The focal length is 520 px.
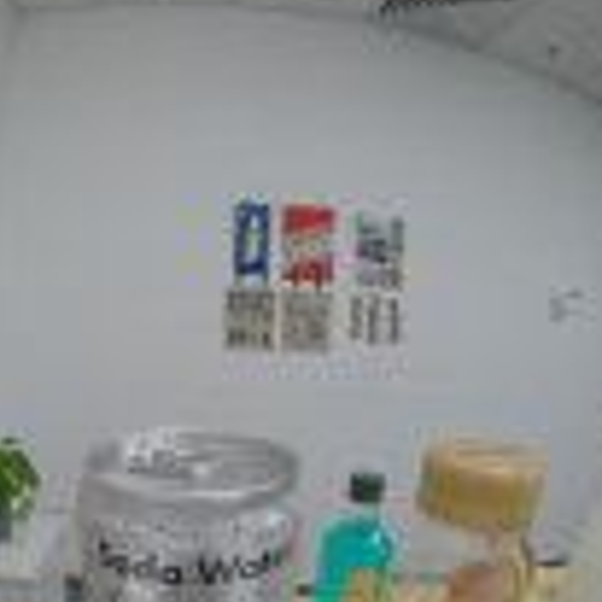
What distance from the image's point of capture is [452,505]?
0.415ft

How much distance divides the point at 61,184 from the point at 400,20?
1.65m

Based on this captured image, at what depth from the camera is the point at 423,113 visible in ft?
6.97

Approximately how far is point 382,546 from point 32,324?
6.145 feet

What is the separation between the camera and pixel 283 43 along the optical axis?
6.581 feet

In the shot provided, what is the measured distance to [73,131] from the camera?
1819mm

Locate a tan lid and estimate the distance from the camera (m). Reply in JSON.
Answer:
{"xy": [482, 482], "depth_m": 0.124}

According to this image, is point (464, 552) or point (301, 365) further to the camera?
point (301, 365)

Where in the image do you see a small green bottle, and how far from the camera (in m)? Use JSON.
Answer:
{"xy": [353, 564], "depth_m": 0.225}

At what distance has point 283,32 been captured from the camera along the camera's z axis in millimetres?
2009

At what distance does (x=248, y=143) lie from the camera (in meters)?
1.96

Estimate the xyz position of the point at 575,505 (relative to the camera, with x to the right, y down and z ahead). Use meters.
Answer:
(1.556, 0.983, 2.299)

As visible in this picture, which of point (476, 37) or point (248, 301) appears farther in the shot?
point (476, 37)

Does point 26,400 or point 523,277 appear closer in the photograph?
point 26,400

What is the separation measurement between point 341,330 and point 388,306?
220mm

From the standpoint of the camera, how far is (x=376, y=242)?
6.735ft

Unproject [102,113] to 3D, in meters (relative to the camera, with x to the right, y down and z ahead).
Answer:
(-0.742, -0.777, 1.844)

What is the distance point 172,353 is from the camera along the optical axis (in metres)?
1.88

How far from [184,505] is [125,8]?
233.0 cm
